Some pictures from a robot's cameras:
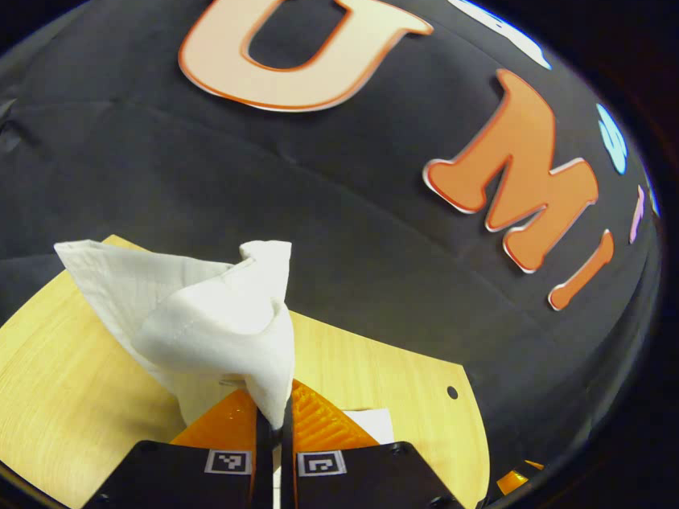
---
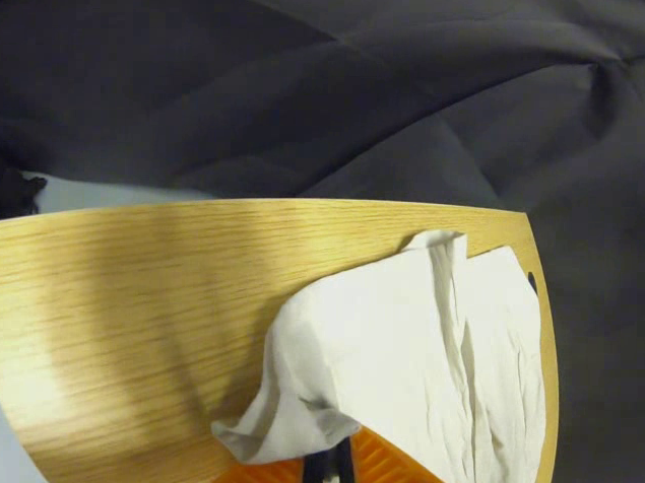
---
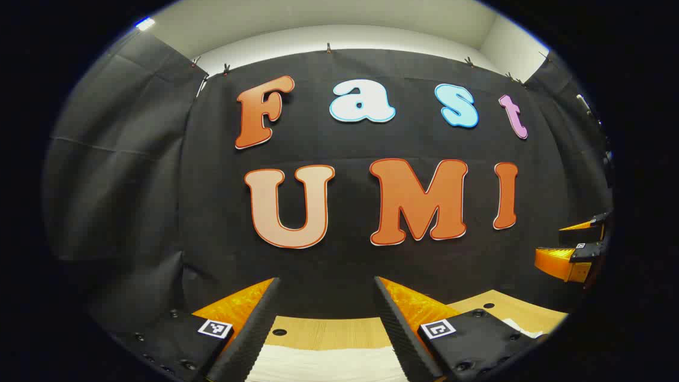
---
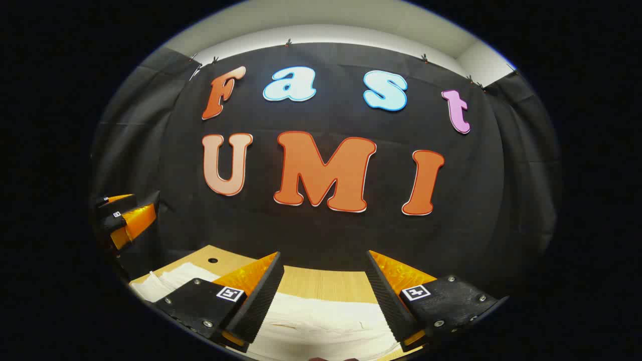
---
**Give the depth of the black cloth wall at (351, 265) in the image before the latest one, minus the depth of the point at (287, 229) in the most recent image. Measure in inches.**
-6.1 inches

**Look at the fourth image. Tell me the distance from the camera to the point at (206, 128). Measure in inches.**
21.5 inches

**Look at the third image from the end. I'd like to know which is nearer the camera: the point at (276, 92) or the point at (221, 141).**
the point at (276, 92)

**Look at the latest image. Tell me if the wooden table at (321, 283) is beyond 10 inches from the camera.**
yes

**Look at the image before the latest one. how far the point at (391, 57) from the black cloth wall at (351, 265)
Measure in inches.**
30.4 inches

